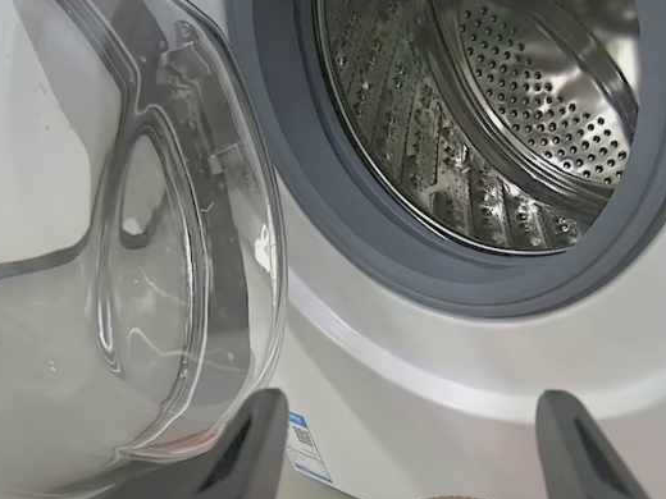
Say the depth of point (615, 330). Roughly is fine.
37 centimeters.
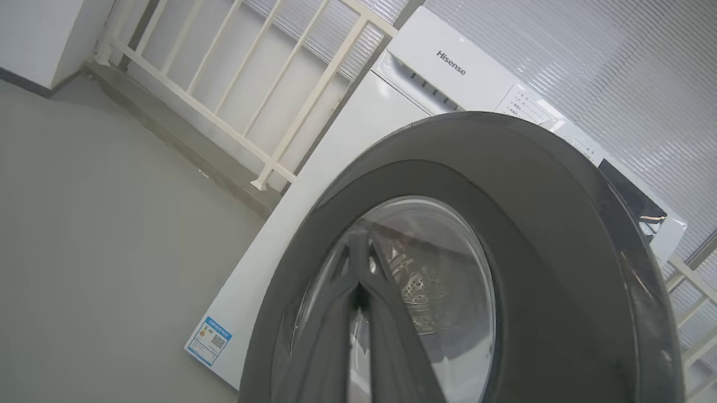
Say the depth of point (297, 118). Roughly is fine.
119 centimeters.
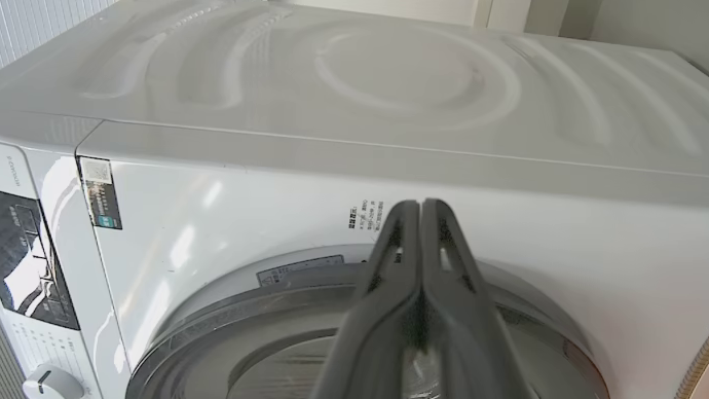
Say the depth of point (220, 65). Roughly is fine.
53 centimeters.
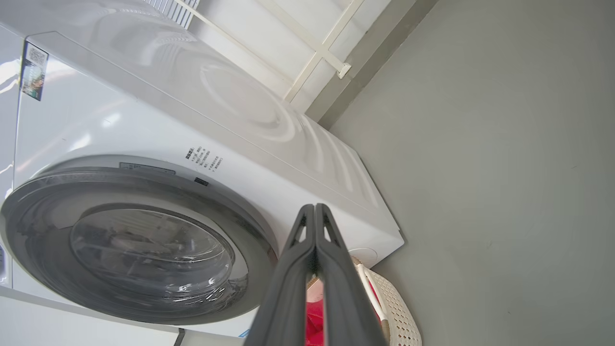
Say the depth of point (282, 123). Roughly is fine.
56 centimeters.
